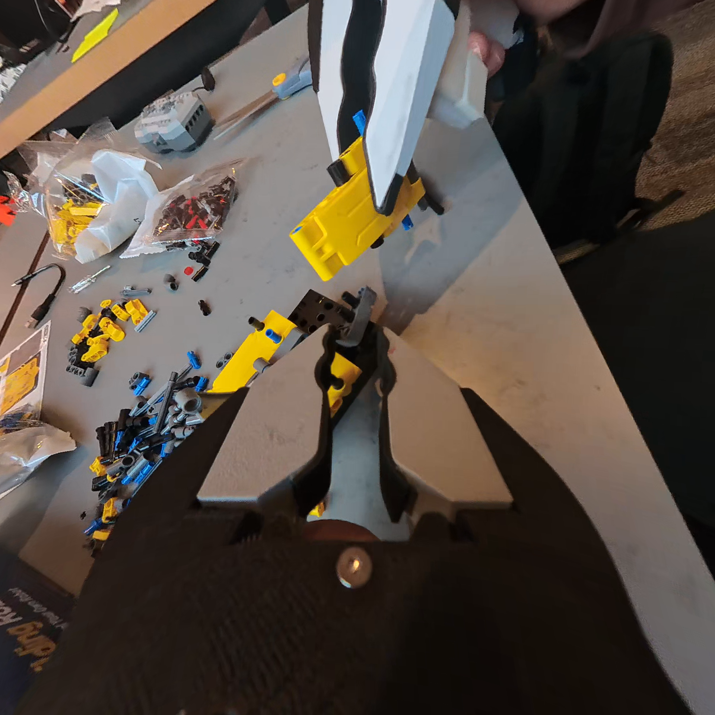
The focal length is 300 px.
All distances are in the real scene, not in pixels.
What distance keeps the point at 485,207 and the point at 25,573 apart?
386mm

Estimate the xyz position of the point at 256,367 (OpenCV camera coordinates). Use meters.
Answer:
(-0.052, 0.005, 0.155)

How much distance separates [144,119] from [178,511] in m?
0.505

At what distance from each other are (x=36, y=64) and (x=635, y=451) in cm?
103.4

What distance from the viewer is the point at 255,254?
0.831 ft

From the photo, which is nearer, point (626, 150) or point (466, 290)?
point (466, 290)

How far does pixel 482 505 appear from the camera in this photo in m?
0.063

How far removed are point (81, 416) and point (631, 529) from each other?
0.372 meters

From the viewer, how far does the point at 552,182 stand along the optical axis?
2.013 ft

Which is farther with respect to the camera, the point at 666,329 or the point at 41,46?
the point at 41,46

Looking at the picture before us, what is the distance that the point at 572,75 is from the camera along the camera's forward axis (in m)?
0.512

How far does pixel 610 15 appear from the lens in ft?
0.528

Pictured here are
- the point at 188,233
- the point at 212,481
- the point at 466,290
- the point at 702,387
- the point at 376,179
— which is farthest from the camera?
the point at 188,233

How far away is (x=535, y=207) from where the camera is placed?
64.8 centimetres

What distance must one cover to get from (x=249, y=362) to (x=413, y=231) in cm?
13.5

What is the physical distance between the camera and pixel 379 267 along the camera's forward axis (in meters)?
0.199

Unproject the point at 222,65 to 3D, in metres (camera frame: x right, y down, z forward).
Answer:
(-0.198, -0.428, 0.440)

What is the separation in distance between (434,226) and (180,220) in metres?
0.251

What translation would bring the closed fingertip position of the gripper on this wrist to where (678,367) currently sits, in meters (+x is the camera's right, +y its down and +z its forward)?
(0.214, 0.022, 0.048)

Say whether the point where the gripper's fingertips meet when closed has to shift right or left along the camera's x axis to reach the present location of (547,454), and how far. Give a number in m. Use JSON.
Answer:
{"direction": "right", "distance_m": 0.082}

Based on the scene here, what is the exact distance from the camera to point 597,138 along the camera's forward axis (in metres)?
0.564

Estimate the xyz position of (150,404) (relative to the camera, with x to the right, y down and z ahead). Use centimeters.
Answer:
(-15.1, 3.4, 21.9)

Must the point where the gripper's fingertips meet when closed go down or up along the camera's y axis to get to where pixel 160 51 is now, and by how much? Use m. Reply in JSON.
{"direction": "up", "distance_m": 0.443}

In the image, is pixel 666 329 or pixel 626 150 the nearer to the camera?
pixel 666 329

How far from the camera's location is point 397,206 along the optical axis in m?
0.143

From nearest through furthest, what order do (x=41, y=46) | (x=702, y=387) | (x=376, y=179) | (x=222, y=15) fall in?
1. (x=376, y=179)
2. (x=702, y=387)
3. (x=222, y=15)
4. (x=41, y=46)

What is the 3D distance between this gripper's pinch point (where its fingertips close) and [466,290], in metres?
0.068
